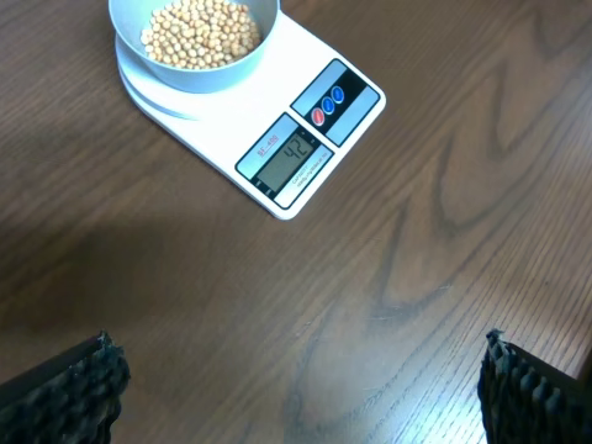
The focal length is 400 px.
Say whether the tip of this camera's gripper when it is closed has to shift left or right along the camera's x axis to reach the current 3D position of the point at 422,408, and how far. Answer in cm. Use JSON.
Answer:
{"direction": "right", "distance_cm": 9.6}

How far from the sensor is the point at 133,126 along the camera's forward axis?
347 mm

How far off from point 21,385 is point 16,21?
416mm

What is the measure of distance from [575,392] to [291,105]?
0.307m

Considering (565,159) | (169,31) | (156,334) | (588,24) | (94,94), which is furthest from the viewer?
(588,24)

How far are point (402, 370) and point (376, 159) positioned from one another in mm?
180

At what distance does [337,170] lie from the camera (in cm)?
35.3

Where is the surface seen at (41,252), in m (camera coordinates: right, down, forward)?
(-0.196, 0.023, 0.311)

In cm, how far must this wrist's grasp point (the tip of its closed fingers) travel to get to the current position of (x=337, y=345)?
22.9

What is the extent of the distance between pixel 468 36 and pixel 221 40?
260 mm

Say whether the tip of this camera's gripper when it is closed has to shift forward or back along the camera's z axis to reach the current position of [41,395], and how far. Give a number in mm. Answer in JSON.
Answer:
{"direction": "back", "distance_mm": 23}

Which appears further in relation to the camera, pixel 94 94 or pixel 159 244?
pixel 94 94

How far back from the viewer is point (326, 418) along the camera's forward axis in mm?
298

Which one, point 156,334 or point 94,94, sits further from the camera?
point 94,94

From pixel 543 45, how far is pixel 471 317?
30.7 centimetres

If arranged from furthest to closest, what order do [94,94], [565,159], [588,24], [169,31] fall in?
[588,24] > [565,159] > [94,94] > [169,31]

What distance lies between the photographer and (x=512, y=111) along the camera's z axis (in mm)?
390

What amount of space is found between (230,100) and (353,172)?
12.1cm

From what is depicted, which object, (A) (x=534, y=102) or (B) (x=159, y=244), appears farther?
(A) (x=534, y=102)

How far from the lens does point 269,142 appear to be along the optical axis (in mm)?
332

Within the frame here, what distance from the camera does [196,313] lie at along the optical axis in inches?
12.18

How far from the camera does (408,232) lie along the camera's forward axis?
1.130 feet

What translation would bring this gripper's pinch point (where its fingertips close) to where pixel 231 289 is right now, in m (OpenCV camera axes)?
(-0.052, 0.019, 0.222)

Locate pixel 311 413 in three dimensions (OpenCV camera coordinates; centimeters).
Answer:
(1.2, 14.3, 29.8)

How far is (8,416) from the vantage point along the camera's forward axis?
0.065 meters

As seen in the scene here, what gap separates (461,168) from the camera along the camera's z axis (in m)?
0.367

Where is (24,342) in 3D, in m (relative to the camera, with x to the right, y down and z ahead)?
(-0.197, 0.087, 0.293)
